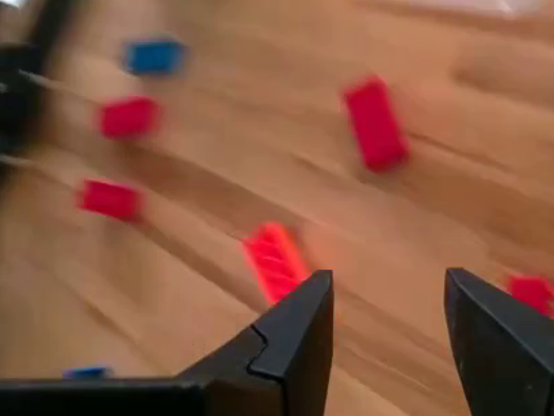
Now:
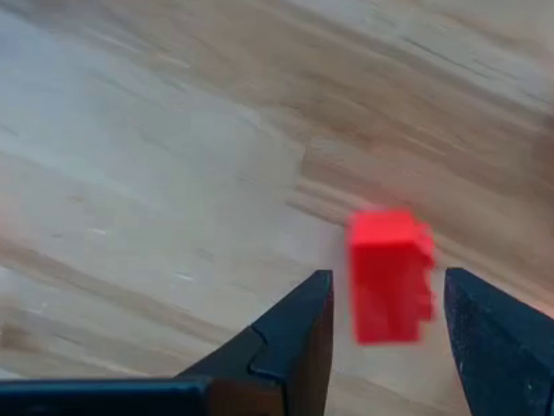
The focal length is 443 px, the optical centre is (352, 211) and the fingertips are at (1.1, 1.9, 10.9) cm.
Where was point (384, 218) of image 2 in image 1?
[526, 282]
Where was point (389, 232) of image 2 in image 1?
[529, 289]
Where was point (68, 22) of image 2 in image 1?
[393, 188]
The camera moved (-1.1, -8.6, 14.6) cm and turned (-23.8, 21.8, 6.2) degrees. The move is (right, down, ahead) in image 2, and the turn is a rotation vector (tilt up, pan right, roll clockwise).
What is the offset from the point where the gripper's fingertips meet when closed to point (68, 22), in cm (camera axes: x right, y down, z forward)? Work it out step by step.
Match in image 1: (393, 188)
Lens distortion: small
Without the rotation = (393, 188) rotated by (23.8, -21.8, -6.2) degrees = (198, -15)
Parallax in x = 198 - 68 = 130 px
Pixels from centre = 198 - 352 = -154 px
Depth = (focal length * move right - pixels from centre * move ahead) / parallax = (443 * (-1.1) - (-154) * 14.6) / 130 = (-487.3 - (-2248.4)) / 130 = 1761.1 / 130 = 13.5 cm
Right of the camera: about -8.8 cm
Down from the camera: about -5.9 cm
From the fingertips = (right, down, depth) - fingertips = (-8.8, -5.9, 13.5) - (1.1, 1.9, 10.9) = (-9.9, -7.8, 2.6) cm
Between the fingers? no
